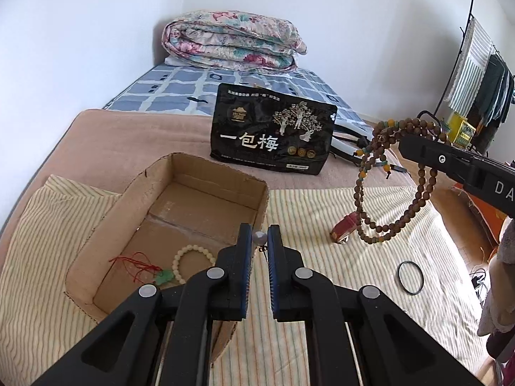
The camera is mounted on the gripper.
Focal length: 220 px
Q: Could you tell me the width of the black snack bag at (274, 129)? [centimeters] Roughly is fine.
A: About 15 cm.
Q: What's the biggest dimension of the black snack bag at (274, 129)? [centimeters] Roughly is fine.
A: About 23 cm.
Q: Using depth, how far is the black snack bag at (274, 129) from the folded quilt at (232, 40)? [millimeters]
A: About 802 mm.
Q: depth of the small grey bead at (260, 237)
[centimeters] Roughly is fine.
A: About 12 cm.
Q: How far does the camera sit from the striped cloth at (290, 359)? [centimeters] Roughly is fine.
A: About 18 cm.
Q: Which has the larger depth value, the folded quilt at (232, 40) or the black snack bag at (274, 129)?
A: The folded quilt.
